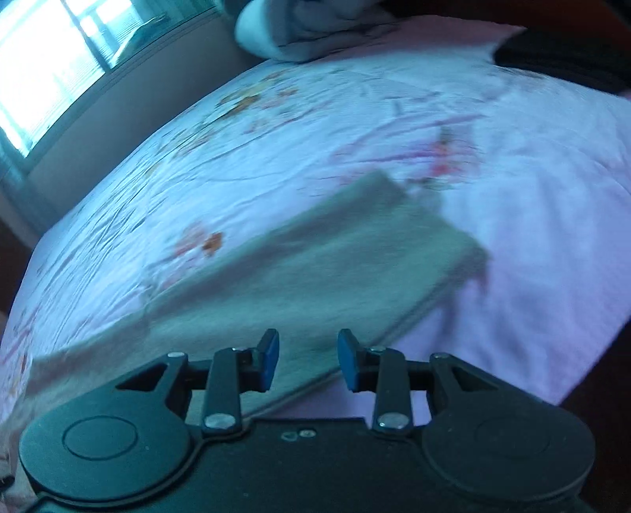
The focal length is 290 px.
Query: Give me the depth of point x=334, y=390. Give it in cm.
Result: 15.6 centimetres.
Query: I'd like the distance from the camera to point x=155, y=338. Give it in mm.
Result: 239 millimetres.
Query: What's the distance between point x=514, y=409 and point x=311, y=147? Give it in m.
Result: 0.347 metres.
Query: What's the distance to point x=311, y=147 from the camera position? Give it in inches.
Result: 13.5 inches.
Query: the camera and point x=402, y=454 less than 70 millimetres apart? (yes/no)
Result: Yes.
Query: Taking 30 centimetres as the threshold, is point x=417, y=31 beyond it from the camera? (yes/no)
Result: Yes.
